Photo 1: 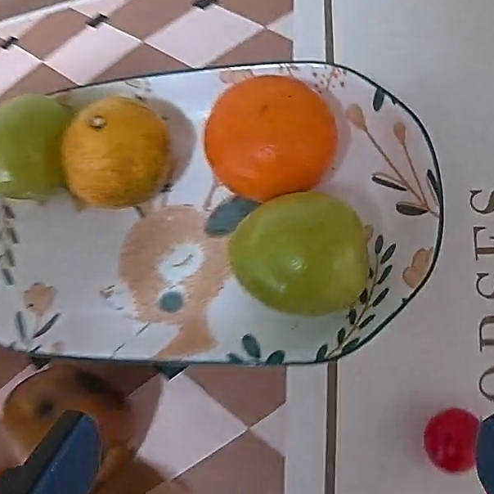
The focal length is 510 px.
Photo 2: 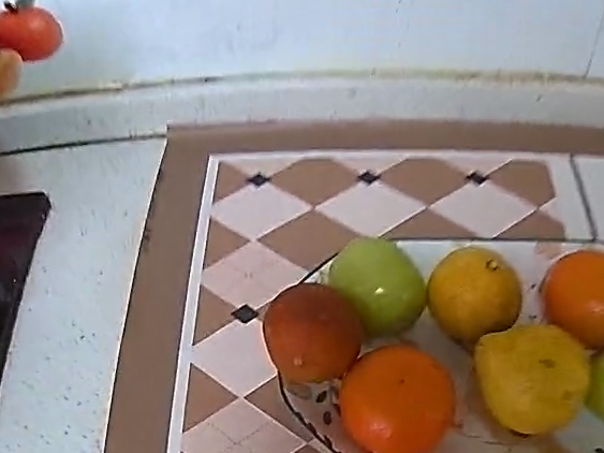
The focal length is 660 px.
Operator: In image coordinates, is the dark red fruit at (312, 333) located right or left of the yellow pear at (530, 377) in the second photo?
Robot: left
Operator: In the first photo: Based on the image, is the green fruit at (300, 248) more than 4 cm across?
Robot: yes
